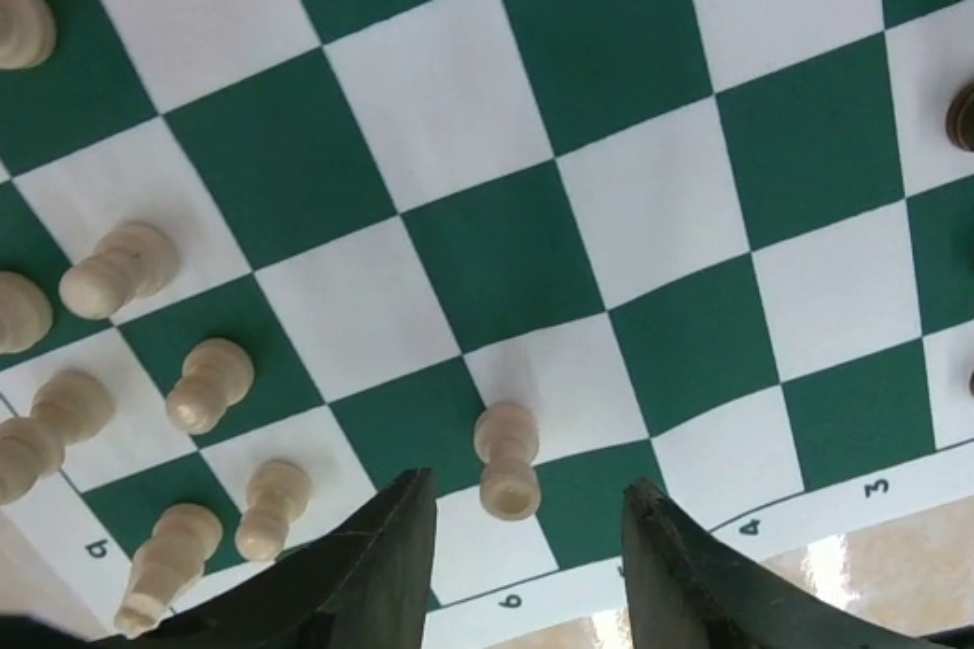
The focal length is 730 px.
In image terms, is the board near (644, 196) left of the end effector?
no
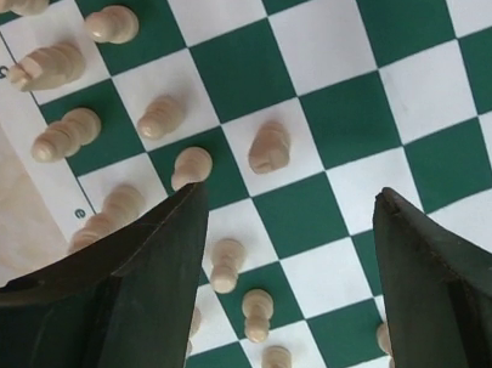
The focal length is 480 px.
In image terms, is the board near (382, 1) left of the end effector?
no
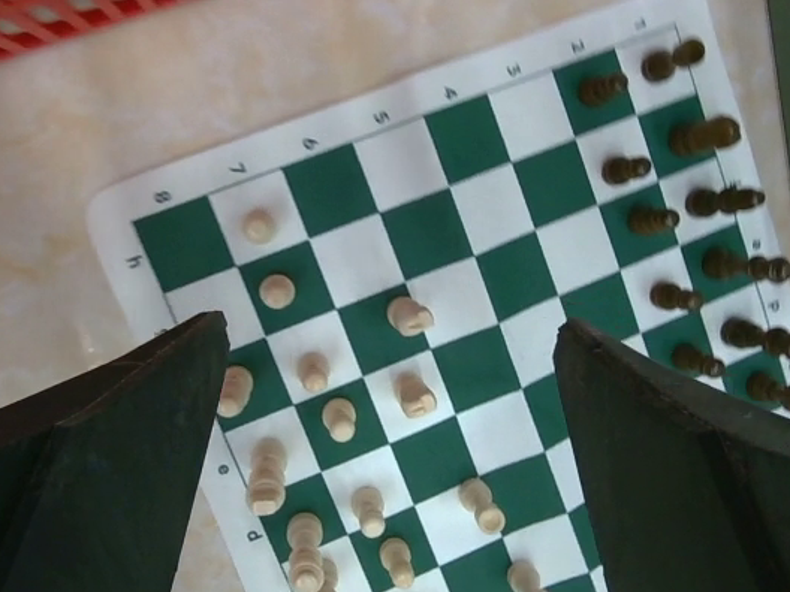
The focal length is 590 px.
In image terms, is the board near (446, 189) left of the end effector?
no
